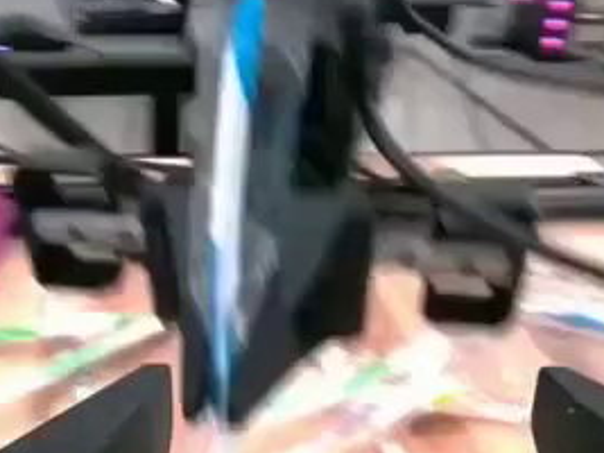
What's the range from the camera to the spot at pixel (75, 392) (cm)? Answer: 47.0 centimeters
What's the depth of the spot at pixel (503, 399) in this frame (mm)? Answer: 504 millimeters
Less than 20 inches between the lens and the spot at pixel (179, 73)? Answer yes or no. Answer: No
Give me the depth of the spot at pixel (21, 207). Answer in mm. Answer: 269 millimeters
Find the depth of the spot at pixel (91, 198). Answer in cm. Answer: 27.2 centimeters
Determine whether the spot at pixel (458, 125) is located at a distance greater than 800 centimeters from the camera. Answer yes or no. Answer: No
